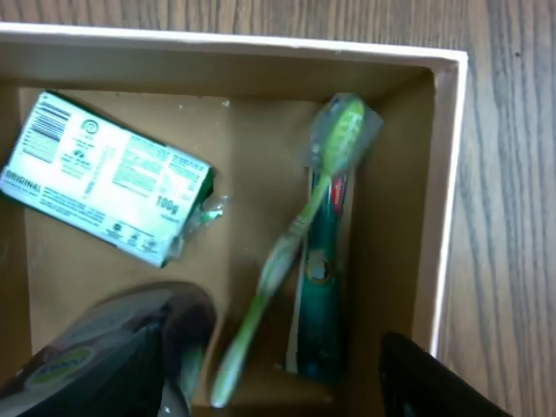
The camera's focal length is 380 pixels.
For the green-and-white soap packet at 102,174, what's the left/right correction for the gripper, in cm? Number only. Use signs: + is right.
-8.1
For the green toothpaste tube at 322,294, what's the left/right correction for the gripper, in cm? Number only. Positive means right.
2.6
For the green toothbrush at 291,242, what's the left/right correction for the gripper, in cm? Number only. Count right as positive.
0.9
In the gripper's frame of reference, is the green-and-white soap packet at 102,174 up or down from the jaws' axis, and how much, in cm? Number only. Positive means down.
-1.0
How far does the hand have to reach forward to get level with the green toothpaste tube at 322,294, in cm? Number only.
8.8
Measured only along the gripper's pointing direction, how far away from the fingertips is the green toothbrush at 291,242, in cm? Number only.
10.4
